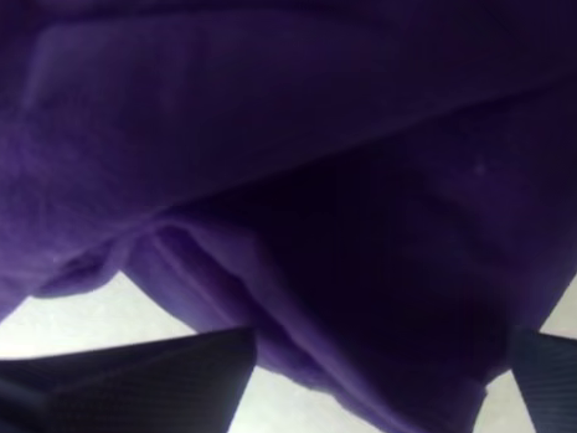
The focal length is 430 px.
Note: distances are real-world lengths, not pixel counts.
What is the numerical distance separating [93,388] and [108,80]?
0.115 m

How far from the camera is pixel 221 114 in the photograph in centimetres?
13.6

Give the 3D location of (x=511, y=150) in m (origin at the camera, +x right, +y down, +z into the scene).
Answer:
(0.077, -0.024, 0.134)

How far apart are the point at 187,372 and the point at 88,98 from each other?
4.06 inches

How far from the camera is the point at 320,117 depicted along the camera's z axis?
5.40 inches

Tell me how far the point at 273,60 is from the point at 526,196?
0.098 meters

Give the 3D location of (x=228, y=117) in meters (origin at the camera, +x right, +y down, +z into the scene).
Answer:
(-0.020, -0.032, 0.137)

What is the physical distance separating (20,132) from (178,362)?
11.8cm

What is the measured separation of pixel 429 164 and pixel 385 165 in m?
0.015

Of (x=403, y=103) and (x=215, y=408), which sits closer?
(x=215, y=408)

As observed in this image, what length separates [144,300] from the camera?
0.149 meters

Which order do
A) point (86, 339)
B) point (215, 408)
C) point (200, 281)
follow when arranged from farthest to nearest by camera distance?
point (86, 339) → point (200, 281) → point (215, 408)

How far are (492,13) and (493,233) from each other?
90 millimetres

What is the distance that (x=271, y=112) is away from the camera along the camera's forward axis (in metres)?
0.137

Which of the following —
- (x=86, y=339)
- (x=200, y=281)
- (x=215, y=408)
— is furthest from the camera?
(x=86, y=339)

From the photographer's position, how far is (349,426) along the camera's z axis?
138 millimetres

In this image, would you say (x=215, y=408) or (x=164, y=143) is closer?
(x=215, y=408)

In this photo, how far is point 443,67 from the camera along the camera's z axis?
139mm

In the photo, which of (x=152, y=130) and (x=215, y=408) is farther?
(x=152, y=130)

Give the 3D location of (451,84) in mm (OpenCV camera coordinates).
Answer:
(56, -47, 138)

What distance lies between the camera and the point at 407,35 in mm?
140

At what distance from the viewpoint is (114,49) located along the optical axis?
0.451 feet

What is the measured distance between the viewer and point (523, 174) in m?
0.131
